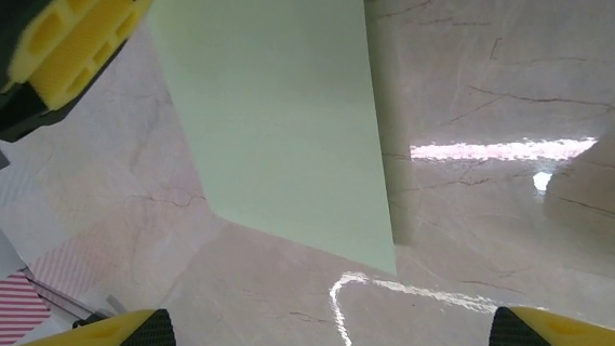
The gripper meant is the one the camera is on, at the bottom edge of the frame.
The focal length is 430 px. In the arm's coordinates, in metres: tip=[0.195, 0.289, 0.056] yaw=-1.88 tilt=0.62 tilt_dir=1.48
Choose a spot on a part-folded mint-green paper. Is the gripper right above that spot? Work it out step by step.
Part-folded mint-green paper: pixel (258, 22)
Where the gripper would land: (421, 214)
Error right in the image ≈ -0.056 m
Error up in the image ≈ 0.048 m
Image right, in the arm's axes = (cos(yaw), sin(yaw)) = (cos(-1.88), sin(-1.88)) = (-0.304, -0.953)
Image up, in the arm's axes = (-sin(yaw), cos(yaw)) = (0.953, -0.304)
Move = error right × image right + error up × image up = -0.056 × (-0.304, -0.953) + 0.048 × (0.953, -0.304) = (0.063, 0.039) m
Goal = tip + move = (0.195, 0.289) + (0.063, 0.039) = (0.258, 0.328) m
Length of the move = √(0.063² + 0.039²) = 0.074 m
Lined up (within 0.02 m)? 0.074 ≥ 0.02, so no
